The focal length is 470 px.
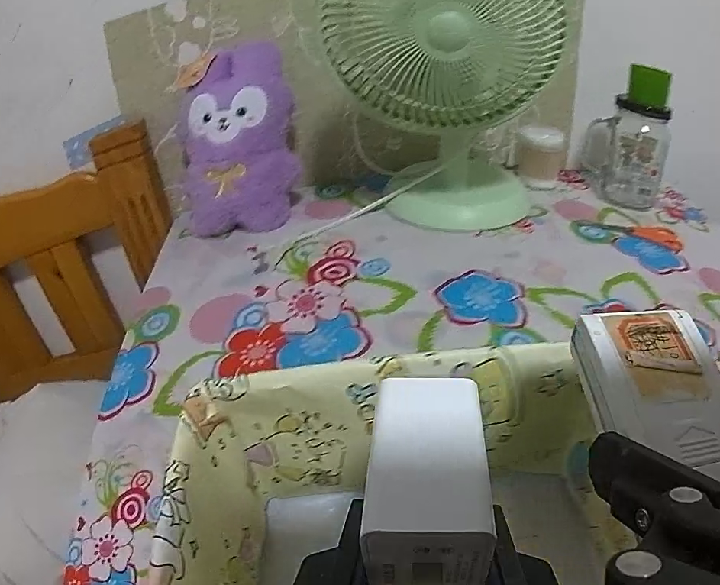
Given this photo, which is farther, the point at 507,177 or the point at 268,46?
the point at 507,177

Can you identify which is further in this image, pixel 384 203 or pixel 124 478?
pixel 384 203

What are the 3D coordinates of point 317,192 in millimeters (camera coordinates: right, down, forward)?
(-56, -131, 598)

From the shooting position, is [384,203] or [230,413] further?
[384,203]

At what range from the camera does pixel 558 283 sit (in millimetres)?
394

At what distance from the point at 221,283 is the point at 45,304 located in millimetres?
409

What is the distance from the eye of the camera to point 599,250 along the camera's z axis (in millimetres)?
441

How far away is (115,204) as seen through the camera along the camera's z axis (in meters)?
0.541

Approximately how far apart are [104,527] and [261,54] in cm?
48.5

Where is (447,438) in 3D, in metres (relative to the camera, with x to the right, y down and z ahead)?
(0.019, 0.032, 0.097)

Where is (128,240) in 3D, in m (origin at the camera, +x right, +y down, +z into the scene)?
(-0.306, -0.082, 0.570)

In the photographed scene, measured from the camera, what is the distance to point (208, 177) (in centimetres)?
49.0

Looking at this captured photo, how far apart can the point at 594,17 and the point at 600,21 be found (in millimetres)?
11

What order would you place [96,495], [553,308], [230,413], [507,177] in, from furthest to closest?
1. [507,177]
2. [553,308]
3. [96,495]
4. [230,413]

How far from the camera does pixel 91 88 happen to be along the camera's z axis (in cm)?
49.3

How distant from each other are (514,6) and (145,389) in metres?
0.421

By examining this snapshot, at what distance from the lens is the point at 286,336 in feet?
1.214

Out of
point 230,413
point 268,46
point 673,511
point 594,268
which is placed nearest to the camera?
point 673,511

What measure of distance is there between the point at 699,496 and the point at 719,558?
16mm

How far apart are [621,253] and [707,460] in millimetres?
392

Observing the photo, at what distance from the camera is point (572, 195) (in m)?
0.550

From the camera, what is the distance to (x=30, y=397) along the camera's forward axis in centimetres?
44.3

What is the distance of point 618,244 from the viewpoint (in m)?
0.449
